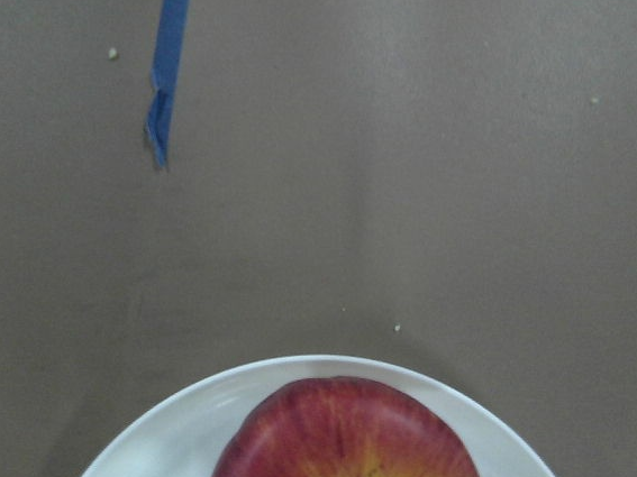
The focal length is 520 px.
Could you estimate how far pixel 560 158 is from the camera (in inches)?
7.90

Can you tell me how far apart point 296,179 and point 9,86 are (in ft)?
0.368

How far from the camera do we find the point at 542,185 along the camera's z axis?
0.199 meters

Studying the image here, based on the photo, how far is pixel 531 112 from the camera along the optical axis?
20.2 centimetres

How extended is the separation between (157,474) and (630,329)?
17.5 cm

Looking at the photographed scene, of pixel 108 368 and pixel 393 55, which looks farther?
pixel 393 55

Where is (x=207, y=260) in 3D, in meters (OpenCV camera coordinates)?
(-0.040, 0.008, 0.188)

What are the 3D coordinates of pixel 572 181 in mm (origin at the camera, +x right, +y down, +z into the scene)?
(95, -22, 200)

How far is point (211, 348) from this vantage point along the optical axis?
0.184 meters

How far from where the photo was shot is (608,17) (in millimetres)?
209

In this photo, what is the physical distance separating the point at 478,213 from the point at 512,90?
1.98 inches

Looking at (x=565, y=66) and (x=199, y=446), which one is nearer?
(x=199, y=446)

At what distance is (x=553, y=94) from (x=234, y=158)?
0.124 metres

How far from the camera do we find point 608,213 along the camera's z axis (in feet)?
0.653

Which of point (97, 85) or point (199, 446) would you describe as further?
point (97, 85)

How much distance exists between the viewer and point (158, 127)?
0.194 metres

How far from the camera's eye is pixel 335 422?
0.470ft

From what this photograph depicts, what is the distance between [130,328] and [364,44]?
13.7cm

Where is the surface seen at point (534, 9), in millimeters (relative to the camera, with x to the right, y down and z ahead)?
(84, -89, 208)

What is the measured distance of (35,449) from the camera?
177mm

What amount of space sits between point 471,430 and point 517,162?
0.099m
